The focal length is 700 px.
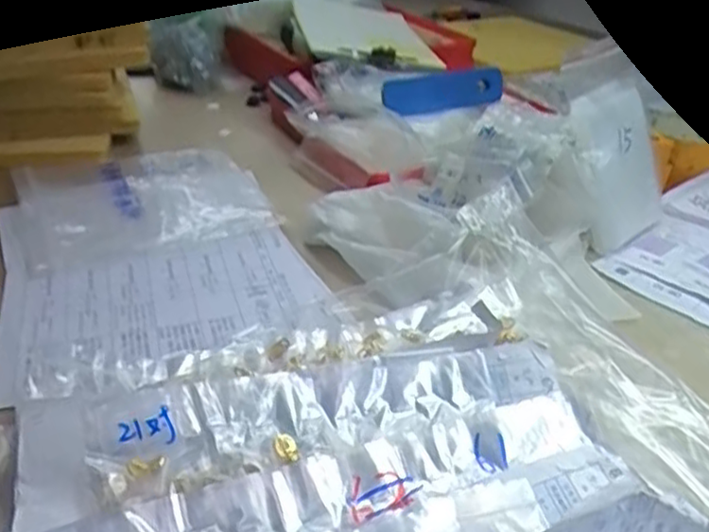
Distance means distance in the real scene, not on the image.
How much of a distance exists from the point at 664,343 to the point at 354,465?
25.0 cm

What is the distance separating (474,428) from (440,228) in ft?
0.533

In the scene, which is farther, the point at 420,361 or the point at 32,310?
the point at 32,310

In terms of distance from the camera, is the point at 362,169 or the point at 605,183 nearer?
the point at 605,183

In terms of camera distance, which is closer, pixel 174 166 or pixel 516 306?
pixel 516 306

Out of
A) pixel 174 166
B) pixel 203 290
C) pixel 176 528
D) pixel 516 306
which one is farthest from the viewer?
pixel 174 166

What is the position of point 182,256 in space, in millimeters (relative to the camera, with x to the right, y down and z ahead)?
(-134, -8, 546)

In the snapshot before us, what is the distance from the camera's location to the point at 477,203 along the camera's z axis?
1.610ft

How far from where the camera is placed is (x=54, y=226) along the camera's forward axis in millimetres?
565

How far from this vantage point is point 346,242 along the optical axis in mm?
532

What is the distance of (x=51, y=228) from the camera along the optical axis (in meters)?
0.560

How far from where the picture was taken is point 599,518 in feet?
0.885

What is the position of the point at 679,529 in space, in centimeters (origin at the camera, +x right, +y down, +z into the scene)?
(13.6, 11.0, 29.3)

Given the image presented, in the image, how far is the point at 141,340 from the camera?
45.5 centimetres

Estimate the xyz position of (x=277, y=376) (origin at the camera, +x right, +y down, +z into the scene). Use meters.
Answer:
(-0.044, 0.062, 0.396)

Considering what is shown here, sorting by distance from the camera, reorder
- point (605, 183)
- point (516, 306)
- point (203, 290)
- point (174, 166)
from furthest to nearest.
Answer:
1. point (174, 166)
2. point (605, 183)
3. point (203, 290)
4. point (516, 306)

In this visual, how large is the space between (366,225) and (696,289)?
257mm

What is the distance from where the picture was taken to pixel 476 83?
0.723 m

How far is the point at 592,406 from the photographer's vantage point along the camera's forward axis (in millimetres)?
383

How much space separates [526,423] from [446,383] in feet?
0.164

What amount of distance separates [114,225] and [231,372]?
10.15 inches

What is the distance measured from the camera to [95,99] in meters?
0.774

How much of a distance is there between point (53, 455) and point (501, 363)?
0.246 meters
